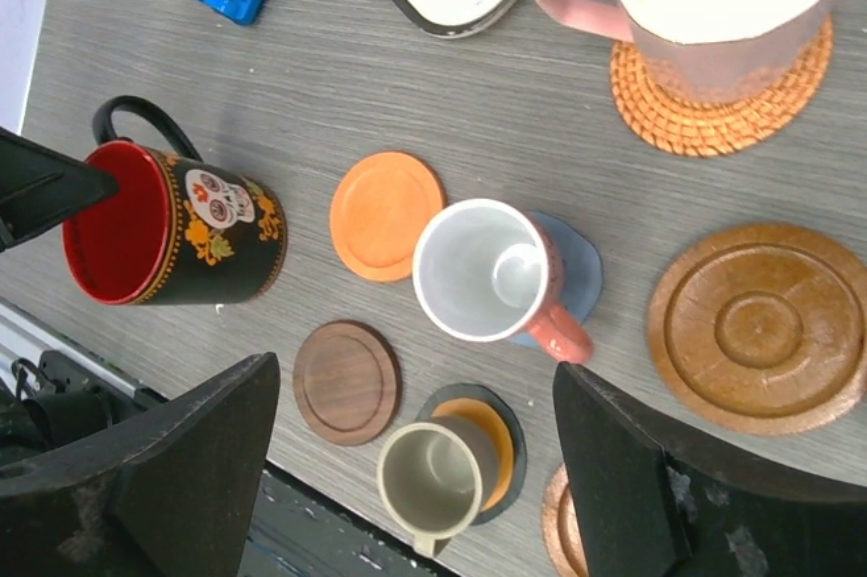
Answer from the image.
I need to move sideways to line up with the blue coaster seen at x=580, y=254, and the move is 9.7 cm right.
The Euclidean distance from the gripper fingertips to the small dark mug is 25.2 cm.
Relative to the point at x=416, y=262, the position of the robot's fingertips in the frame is lower.
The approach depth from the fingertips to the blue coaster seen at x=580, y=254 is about 15.9 cm.
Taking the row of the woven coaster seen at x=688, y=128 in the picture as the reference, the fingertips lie below it.
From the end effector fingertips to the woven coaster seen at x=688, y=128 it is 24.7 cm.
